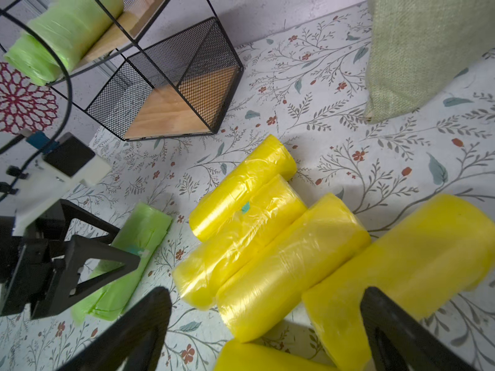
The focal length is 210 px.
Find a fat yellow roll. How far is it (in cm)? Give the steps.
Position in the image: (414, 257)
Opposite edges: (320, 340), (487, 217)
Apparent size = sqrt((487 - 320)^2 + (340 - 217)^2) = 207 px
Actual size: about 13.0 cm
Distance = focal length * actual size / apparent size = 210 * 13.0 / 207 = 13.2 cm
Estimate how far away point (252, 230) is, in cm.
19.2
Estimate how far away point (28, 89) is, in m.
0.575
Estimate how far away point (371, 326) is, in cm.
8.8
